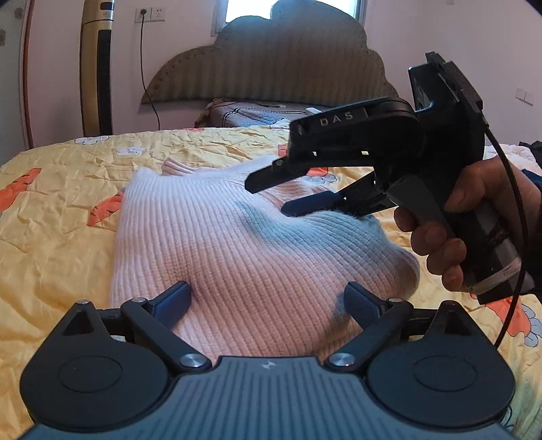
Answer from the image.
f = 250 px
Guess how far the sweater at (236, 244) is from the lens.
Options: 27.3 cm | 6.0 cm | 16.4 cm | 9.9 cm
16.4 cm
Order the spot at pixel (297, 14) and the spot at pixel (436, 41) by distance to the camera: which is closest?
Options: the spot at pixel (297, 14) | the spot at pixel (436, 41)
the spot at pixel (297, 14)
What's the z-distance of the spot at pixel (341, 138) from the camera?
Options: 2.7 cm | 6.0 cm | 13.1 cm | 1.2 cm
13.1 cm
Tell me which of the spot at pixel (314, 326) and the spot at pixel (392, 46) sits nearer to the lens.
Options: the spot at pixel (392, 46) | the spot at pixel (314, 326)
the spot at pixel (314, 326)
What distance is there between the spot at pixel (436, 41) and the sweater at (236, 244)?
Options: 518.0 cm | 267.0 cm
267.0 cm
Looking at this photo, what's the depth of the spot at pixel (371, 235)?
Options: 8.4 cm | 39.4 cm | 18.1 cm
18.1 cm
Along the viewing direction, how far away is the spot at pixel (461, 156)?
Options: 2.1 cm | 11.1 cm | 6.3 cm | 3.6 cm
11.1 cm
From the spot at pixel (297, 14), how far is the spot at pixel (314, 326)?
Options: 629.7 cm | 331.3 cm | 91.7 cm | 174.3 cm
174.3 cm
